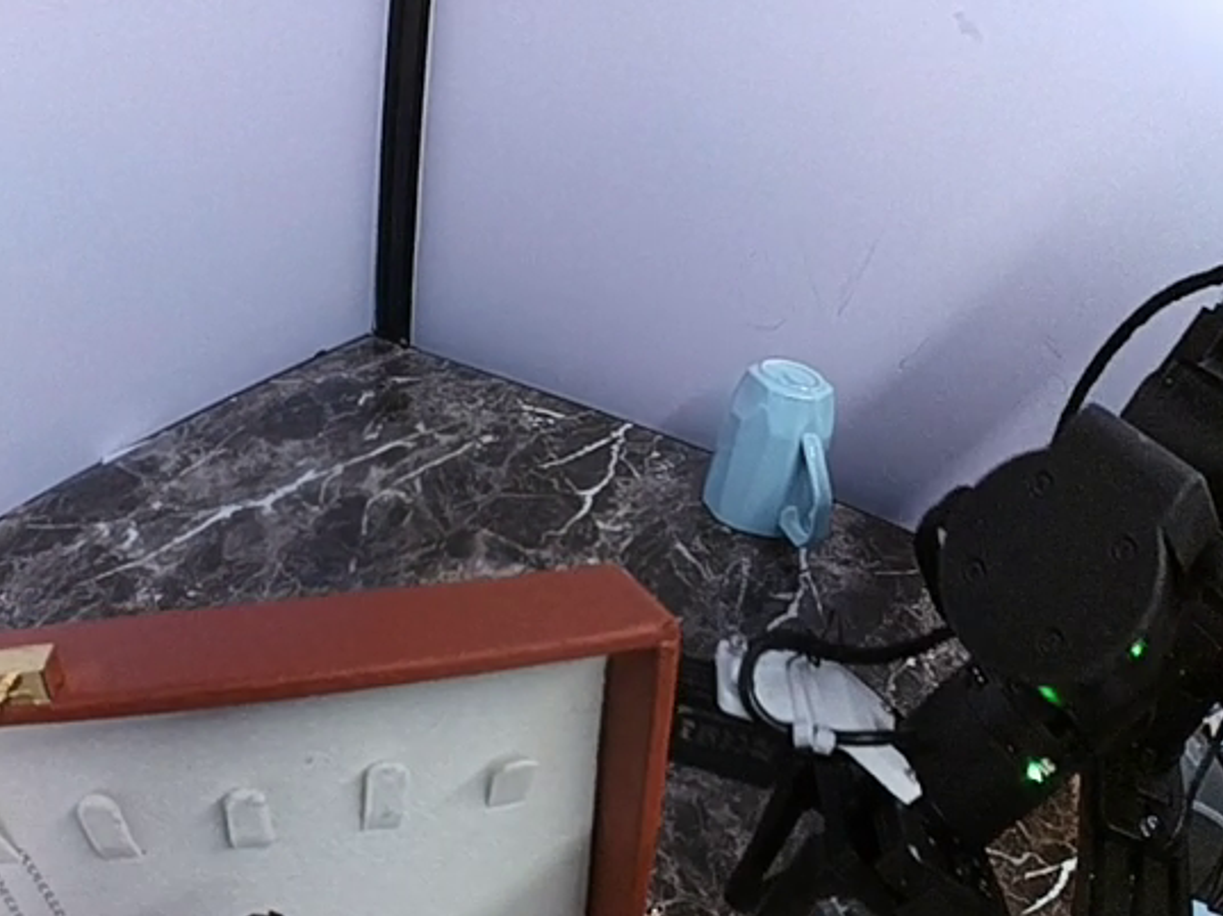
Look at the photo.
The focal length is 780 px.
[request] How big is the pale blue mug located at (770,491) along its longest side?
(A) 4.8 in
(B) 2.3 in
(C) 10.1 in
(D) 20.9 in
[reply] (A)
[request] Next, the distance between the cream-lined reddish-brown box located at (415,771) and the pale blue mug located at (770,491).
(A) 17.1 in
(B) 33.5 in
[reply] (A)
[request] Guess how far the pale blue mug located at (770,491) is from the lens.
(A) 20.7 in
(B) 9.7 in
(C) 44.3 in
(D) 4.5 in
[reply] (A)
